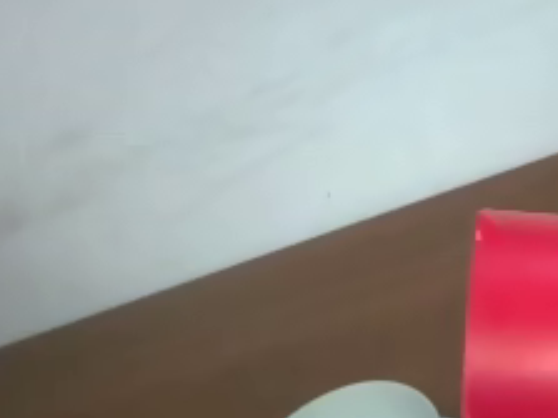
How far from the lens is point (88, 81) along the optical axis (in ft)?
2.452

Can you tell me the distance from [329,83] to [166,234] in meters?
0.237

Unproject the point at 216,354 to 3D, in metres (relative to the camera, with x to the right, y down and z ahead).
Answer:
(-0.050, 0.122, 0.701)

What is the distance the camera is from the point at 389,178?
72.0cm

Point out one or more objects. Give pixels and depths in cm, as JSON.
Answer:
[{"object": "pale wall", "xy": [424, 76], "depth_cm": 65.7}, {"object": "scoop", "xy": [556, 414], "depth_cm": 8.2}]

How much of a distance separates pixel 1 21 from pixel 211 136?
0.183m

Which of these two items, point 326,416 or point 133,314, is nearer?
point 326,416

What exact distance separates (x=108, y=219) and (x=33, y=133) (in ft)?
0.325

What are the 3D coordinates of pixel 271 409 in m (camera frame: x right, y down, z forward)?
(-0.004, 0.146, 0.595)

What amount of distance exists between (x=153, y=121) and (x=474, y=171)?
0.915 ft

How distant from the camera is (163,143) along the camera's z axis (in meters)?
0.764

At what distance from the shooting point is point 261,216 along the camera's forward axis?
0.781 m

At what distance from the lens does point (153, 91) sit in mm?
736

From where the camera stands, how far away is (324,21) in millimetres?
657

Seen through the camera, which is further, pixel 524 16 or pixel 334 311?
pixel 334 311

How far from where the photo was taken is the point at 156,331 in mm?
795

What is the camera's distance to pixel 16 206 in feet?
2.797

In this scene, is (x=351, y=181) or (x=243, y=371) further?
(x=351, y=181)
